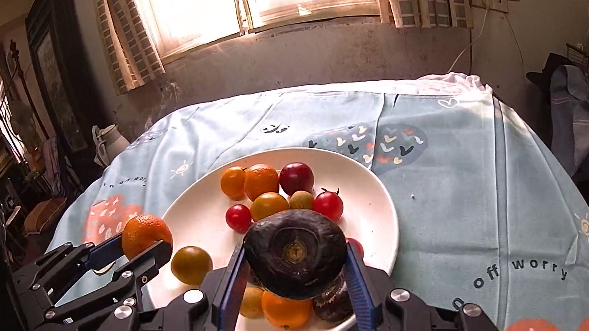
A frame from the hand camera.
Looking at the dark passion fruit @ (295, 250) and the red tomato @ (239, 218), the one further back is the red tomato.
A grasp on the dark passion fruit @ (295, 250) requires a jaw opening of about 4.5 centimeters.
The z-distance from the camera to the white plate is 29.0 centimeters.
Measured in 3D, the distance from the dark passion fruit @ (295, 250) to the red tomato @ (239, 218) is 16.1 centimeters.
